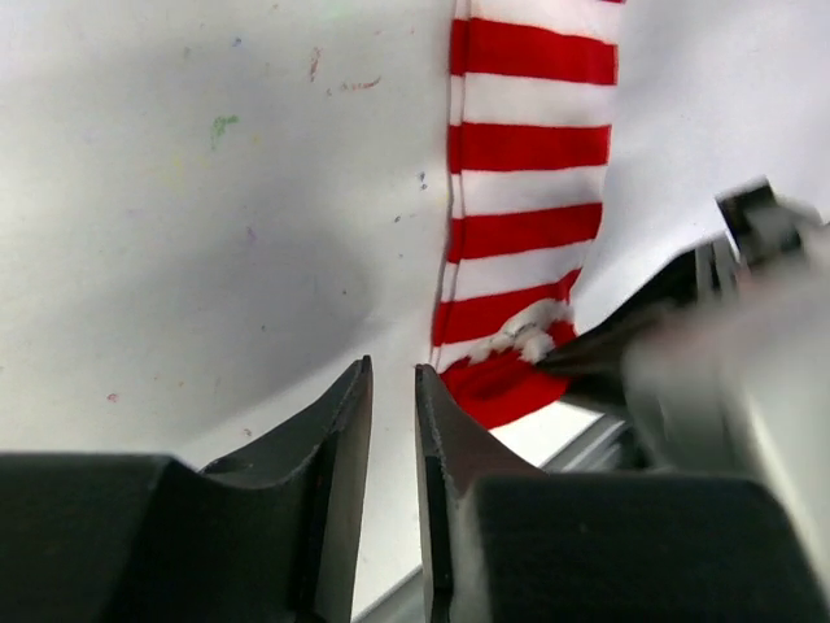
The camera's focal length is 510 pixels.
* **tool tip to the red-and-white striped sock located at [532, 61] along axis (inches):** 4.2
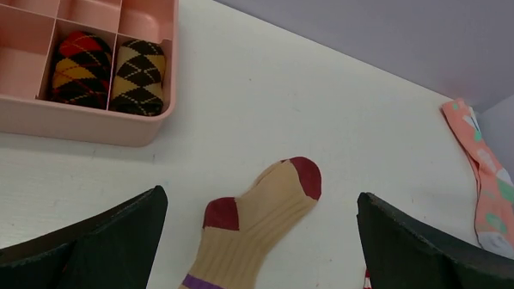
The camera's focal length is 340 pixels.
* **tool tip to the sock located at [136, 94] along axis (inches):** 7.7
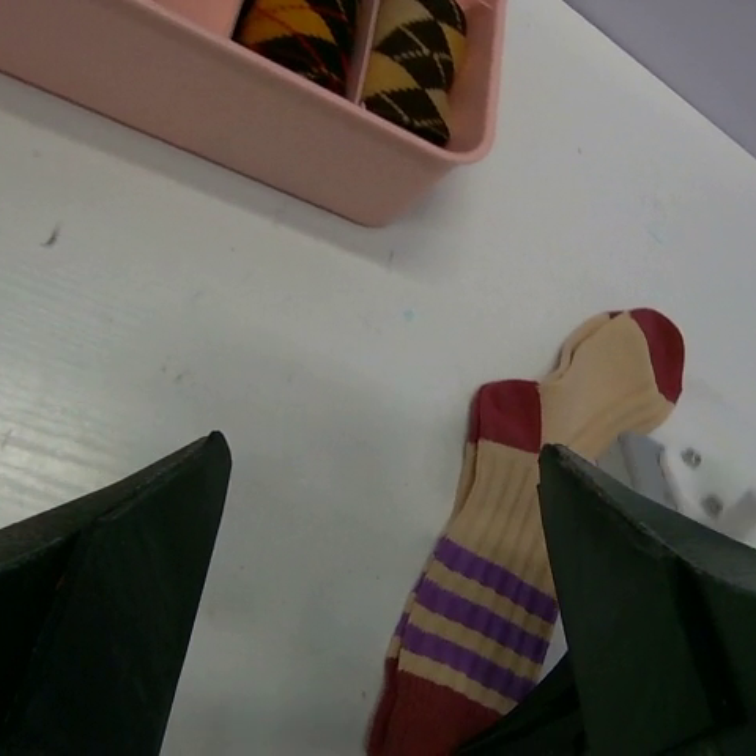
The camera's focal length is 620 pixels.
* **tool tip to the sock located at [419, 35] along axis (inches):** 9.3
